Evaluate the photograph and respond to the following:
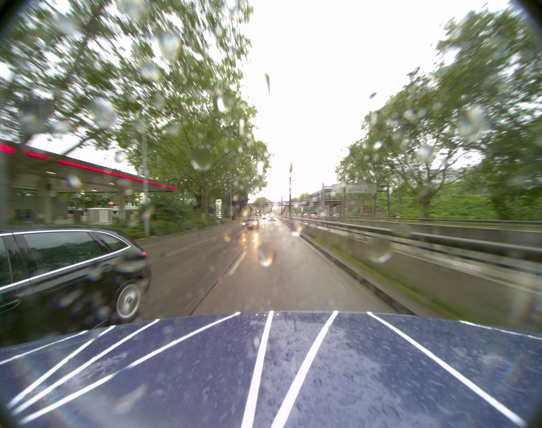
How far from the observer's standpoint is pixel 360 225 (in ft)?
72.8

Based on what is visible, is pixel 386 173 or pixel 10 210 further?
pixel 386 173

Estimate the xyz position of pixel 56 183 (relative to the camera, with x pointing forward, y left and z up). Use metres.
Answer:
(19.65, 22.29, 3.37)

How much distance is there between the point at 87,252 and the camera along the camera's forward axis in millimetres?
2468

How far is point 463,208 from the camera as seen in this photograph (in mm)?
43638

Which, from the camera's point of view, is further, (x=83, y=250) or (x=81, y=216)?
(x=81, y=216)

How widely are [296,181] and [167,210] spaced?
677 inches

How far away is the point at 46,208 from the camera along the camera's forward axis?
16.2 m

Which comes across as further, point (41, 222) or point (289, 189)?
point (289, 189)

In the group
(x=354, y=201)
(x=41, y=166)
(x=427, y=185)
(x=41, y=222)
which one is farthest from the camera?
(x=354, y=201)

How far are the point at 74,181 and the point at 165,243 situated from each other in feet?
50.6

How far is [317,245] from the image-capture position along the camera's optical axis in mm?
8977

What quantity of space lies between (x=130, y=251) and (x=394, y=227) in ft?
59.1

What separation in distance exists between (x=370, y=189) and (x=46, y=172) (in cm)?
4354

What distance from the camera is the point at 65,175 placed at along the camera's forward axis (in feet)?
51.5

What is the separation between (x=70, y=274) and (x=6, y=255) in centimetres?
57

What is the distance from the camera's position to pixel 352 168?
33094 mm

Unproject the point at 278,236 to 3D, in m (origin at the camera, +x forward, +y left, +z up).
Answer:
(14.32, -0.50, -1.51)

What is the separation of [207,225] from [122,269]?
70.7 feet

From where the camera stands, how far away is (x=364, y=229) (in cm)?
2124

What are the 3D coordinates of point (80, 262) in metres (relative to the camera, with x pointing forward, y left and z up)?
(2.72, 2.74, -0.66)

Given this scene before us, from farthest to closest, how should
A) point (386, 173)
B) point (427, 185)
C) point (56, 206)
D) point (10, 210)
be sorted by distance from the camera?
point (386, 173) → point (427, 185) → point (56, 206) → point (10, 210)

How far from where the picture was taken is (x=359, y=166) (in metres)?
39.4
